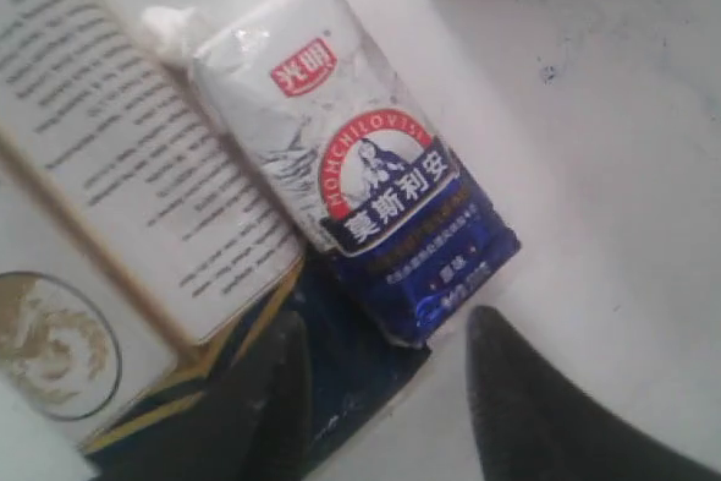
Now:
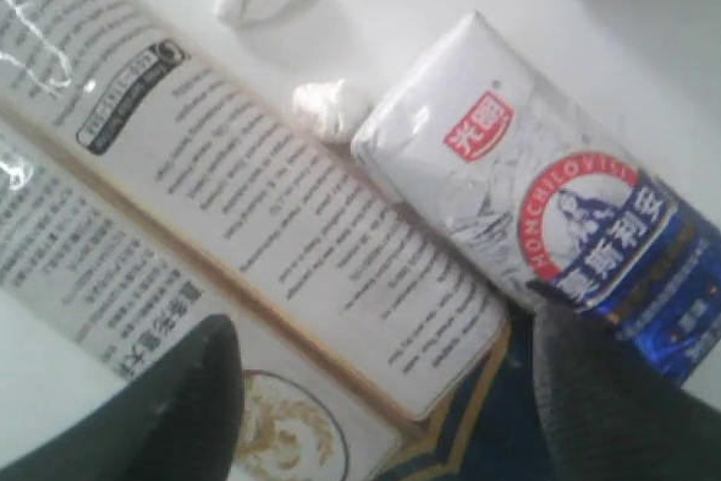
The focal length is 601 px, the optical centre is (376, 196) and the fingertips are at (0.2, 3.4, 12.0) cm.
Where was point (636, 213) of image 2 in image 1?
[422, 171]
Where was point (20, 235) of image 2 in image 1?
out of view
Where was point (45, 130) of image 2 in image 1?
out of view
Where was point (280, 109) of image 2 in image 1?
[128, 24]
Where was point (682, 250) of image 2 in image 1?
[454, 210]
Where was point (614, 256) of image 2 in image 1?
[397, 205]
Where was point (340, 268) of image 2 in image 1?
[149, 183]
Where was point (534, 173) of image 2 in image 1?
[344, 119]
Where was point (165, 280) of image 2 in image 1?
out of view
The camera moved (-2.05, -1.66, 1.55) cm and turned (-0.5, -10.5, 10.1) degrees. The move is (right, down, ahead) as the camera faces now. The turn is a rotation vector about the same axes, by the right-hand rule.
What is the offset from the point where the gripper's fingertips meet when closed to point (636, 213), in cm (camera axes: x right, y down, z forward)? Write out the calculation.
Match in image 1: (422, 171)
Lens distortion: small
Without the rotation = (422, 171) rotated by (0.5, 10.5, -10.1) degrees = (529, 147)
Parallax in x = 529 − 636 = -107 px
Pixels from centre = 529 − 376 = 153 px
Depth = (focal length × move right − pixels from centre × move ahead) / parallax = (601 × (-2.05) − 153 × 1.55) / (-107) = (-1232.05 − 237.15) / (-107) = -1469.2 / (-107) = 13.7 cm
Right of the camera = (x − centre x) × depth / focal length = (636 − 376) × 13.7 / 601 = 5.9 cm
Down from the camera = (y − centre y) × depth / focal length = (213 − 196) × 13.7 / 601 = 0.4 cm
Offset = (right, down, depth) − fingertips = (5.9, 0.4, 13.7) − (0.2, 3.4, 12.0) = (5.7, -3.0, 1.7) cm
Would closing now pinch that exact spot? no
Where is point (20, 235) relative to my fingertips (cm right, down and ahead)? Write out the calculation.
Match in image 1: out of view, so can't triangulate
Estimated depth ≈ 15.4 cm
Right of the camera = (x − centre x) × depth / focal length = (20 − 376) × 15.4 / 601 = -9.1 cm
Down from the camera = (y − centre y) × depth / focal length = (235 − 196) × 15.4 / 601 = 1.0 cm
Offset = (right, down, depth) − fingertips = (-9.1, 1.0, 15.4) − (0.2, 3.4, 12.0) = (-9.3, -2.4, 3.4) cm
Would closing now pinch that exact spot? no
